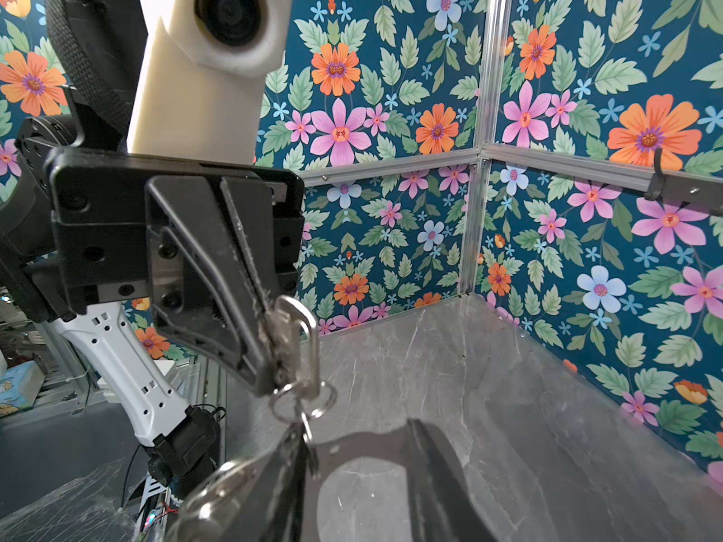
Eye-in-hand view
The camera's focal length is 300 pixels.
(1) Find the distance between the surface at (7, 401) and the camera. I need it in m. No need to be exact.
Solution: 0.62 m.
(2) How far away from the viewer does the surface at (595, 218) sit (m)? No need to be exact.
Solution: 0.60 m.
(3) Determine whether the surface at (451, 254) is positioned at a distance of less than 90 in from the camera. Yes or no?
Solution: Yes.
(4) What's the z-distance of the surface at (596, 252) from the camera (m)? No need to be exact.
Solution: 0.61 m.
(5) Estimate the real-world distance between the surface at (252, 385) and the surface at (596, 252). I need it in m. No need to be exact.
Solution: 0.72 m.
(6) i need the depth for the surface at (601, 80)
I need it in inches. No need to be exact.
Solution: 21 in.
